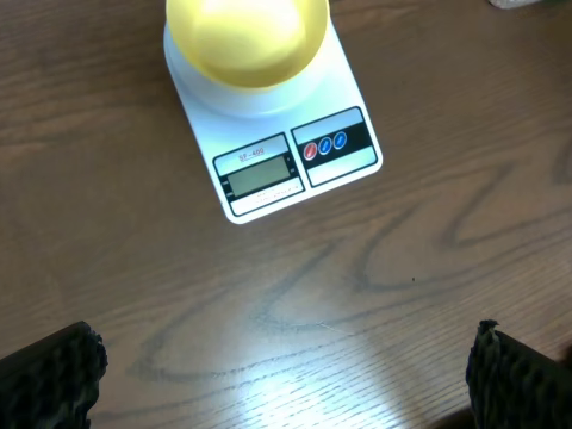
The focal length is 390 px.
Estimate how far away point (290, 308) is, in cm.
35.4
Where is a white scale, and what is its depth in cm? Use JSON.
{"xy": [285, 136], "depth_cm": 34.1}
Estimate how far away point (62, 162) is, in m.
0.34
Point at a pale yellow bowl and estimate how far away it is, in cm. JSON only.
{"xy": [248, 41], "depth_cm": 32.2}
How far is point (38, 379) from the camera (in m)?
0.07
